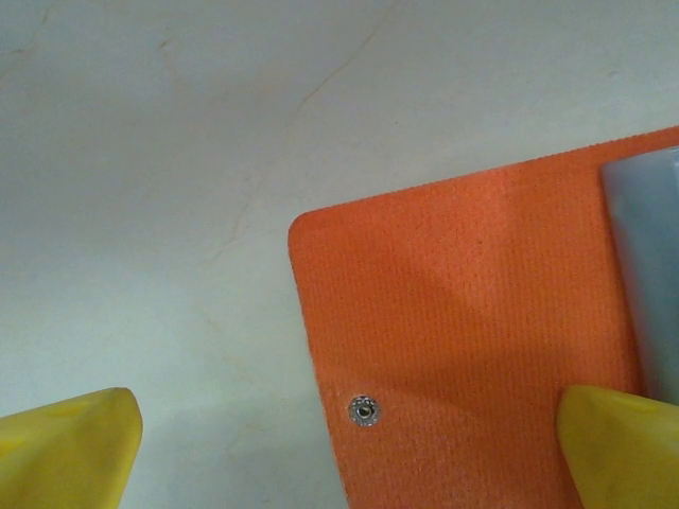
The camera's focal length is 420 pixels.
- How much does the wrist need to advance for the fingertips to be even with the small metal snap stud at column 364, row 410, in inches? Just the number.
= 0.4
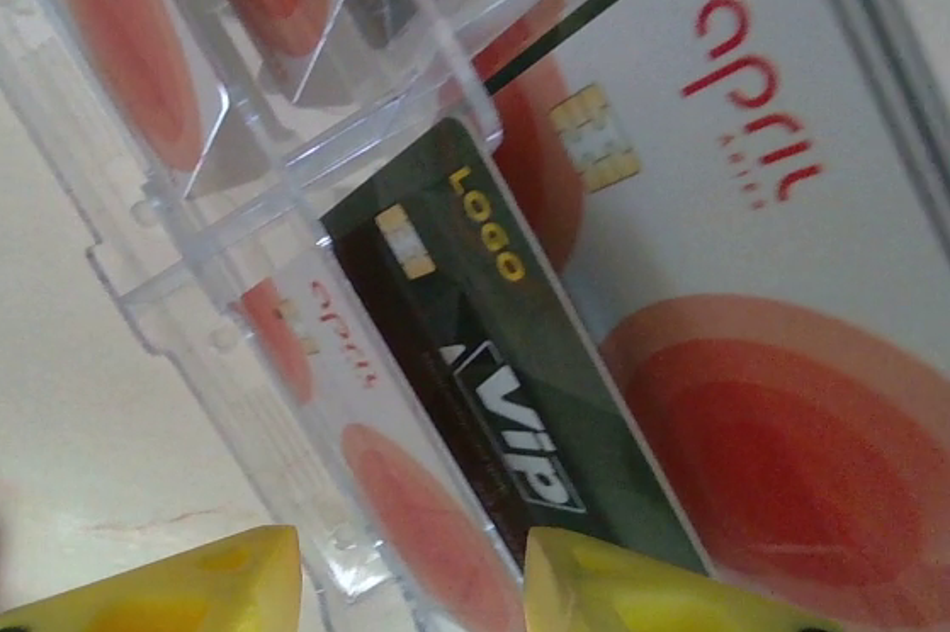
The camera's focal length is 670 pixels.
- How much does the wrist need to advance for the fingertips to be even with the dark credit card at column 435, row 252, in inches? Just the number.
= 0.8
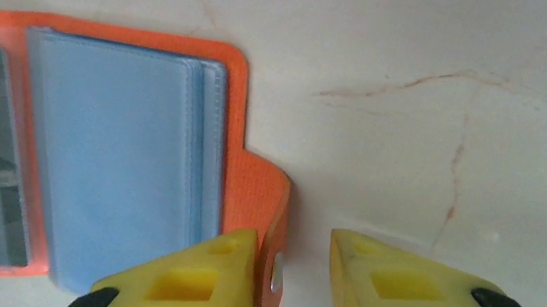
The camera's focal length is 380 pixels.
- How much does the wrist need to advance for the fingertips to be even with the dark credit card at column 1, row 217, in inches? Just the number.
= 1.5
